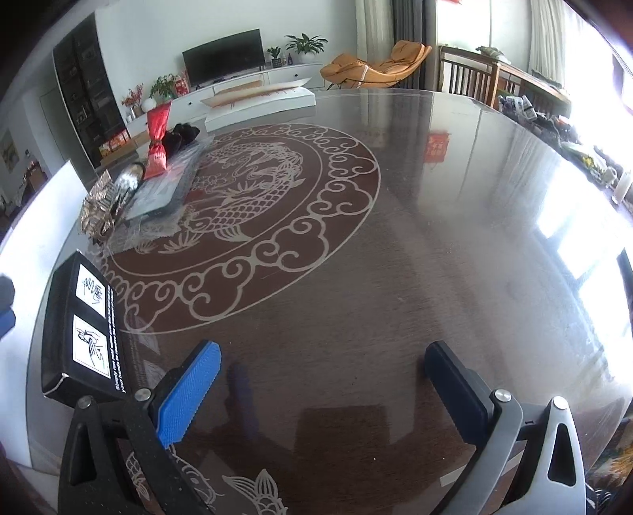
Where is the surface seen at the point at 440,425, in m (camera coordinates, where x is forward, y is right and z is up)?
(0.092, 0.059, -0.075)

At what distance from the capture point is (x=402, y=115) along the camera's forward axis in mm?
328

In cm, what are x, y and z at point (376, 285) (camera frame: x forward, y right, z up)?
(14.3, 3.3, -0.8)

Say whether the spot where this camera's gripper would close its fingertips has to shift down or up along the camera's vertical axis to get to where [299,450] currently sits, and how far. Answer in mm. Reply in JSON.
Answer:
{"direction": "down", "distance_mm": 48}

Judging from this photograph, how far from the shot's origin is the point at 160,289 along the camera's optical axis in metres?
0.155

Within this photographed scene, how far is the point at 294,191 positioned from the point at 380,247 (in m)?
0.095

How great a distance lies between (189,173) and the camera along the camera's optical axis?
0.244 metres

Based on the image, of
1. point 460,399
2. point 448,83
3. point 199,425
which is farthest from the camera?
point 448,83

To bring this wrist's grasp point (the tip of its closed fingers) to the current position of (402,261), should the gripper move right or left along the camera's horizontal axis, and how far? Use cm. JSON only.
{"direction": "right", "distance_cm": 5.2}

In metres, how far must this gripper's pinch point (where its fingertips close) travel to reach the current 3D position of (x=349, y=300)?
0.027

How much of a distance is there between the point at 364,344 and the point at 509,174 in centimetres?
28.4

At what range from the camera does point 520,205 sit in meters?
0.182

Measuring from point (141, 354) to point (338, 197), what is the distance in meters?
0.192

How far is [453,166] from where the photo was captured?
22.4 centimetres

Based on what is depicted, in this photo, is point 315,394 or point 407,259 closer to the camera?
point 315,394

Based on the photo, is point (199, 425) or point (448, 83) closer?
point (199, 425)

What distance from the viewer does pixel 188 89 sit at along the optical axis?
1877 millimetres

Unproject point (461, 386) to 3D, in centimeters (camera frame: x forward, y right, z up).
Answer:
(7.3, 5.3, -4.3)

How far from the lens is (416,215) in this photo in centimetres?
17.7

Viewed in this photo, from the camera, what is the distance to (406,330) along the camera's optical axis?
0.124m

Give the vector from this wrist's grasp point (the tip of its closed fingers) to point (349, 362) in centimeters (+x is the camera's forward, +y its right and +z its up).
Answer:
(-1.2, 1.4, -1.0)

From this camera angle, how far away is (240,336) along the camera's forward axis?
13.0 centimetres

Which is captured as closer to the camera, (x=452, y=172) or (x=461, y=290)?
(x=461, y=290)

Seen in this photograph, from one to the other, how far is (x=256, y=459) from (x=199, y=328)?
0.084 m

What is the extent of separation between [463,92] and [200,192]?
7.920ft

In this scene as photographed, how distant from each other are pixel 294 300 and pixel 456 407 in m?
0.103

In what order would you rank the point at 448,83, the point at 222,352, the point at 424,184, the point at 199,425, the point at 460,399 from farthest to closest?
the point at 448,83, the point at 424,184, the point at 222,352, the point at 199,425, the point at 460,399
